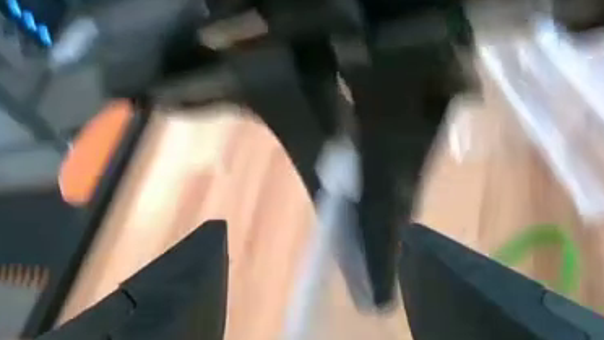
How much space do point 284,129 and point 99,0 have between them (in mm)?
2481

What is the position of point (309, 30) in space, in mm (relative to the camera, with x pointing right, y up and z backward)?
(2, 40, -152)

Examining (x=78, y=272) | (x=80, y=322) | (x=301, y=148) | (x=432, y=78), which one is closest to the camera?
(x=80, y=322)

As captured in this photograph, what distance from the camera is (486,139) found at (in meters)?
0.354

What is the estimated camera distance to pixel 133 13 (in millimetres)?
2036

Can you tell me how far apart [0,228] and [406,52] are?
269.7 cm

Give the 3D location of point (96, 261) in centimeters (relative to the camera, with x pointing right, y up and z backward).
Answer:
(-19.5, -8.6, -48.8)

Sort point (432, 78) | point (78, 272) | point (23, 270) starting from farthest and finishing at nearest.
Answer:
point (23, 270) → point (78, 272) → point (432, 78)

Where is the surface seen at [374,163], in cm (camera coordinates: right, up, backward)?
(2.0, 0.2, -15.3)

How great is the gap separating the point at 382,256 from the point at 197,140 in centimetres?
39.3

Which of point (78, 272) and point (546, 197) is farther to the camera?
point (78, 272)

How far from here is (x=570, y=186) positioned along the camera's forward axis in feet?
1.006

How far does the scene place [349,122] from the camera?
0.164 meters

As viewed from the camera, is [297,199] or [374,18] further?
[297,199]

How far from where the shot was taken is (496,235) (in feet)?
1.026

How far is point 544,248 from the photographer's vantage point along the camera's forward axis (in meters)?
0.295

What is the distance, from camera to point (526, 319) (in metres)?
0.068

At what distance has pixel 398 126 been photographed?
5.82 inches

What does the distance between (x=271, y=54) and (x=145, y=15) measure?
1.979 meters

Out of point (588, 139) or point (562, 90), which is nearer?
point (588, 139)

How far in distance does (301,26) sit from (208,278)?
95mm

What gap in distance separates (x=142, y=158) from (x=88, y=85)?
2.523 metres

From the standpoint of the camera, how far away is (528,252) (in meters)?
0.297
